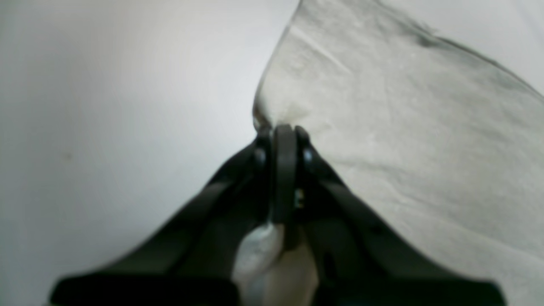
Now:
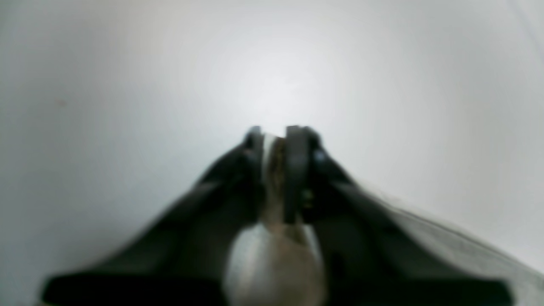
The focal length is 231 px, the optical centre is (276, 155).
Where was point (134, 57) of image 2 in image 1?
[137, 109]
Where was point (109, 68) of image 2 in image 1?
[114, 121]
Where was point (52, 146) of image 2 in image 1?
[61, 199]
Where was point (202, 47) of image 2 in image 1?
[201, 94]
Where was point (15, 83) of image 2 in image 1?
[30, 140]
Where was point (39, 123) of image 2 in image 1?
[50, 177]
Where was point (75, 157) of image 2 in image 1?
[83, 208]
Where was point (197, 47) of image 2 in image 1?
[196, 95]
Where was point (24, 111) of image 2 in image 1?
[37, 167]
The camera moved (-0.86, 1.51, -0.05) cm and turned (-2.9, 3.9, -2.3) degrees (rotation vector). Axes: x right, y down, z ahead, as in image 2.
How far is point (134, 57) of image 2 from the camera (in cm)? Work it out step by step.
Same point in image 1: (137, 109)
Lens distortion: small
Without the rotation = (137, 109) rotated by (2.9, -3.9, 2.3) degrees = (115, 88)
Shift in y = 88 − 57 = 31 px
Pixels from centre = 88 − 155 = -67 px
Depth = (focal length × move down − pixels from centre × move ahead) ÷ shift = (231 × 1.51 − (-67) × (-0.05)) ÷ 31 = (348.81 − 3.35) ÷ 31 = 345.46 ÷ 31 = 11.1 cm
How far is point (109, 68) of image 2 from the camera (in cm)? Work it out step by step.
Same point in image 1: (114, 121)
Lens distortion: small
Without the rotation = (114, 121) rotated by (2.9, -3.9, 2.3) degrees = (89, 100)
Shift in y = 100 − 68 = 32 px
Pixels from centre = 100 − 155 = -55 px
Depth = (focal length × move down − pixels from centre × move ahead) ÷ shift = (231 × 1.51 − (-55) × (-0.05)) ÷ 32 = (348.81 − 2.75) ÷ 32 = 346.06 ÷ 32 = 10.8 cm
